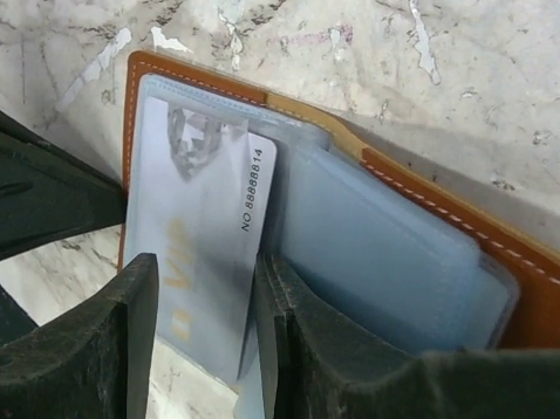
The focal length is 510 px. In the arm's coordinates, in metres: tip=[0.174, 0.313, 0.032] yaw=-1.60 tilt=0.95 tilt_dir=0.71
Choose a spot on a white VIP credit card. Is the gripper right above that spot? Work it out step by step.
White VIP credit card: pixel (200, 163)
Spot straight below the gripper: (227, 257)
Offset right in the picture ≈ -0.009 m
Offset up in the picture ≈ 0.028 m
Picture right, in the arm's axes = (cos(yaw), sin(yaw)) = (cos(-1.60), sin(-1.60)) = (-0.029, -1.000)
Picture up, in the arm's axes = (-sin(yaw), cos(yaw)) = (1.000, -0.029)
Move = offset right · picture right + offset up · picture up = -0.009 · (-0.029, -1.000) + 0.028 · (1.000, -0.029) = (0.028, 0.008) m
Target = tip + move = (0.174, 0.313) + (0.028, 0.008) = (0.202, 0.321) m
Distance to move = √(0.028² + 0.008²) = 0.029 m
Lined up (within 0.02 m)? 0.029 ≥ 0.02, so no
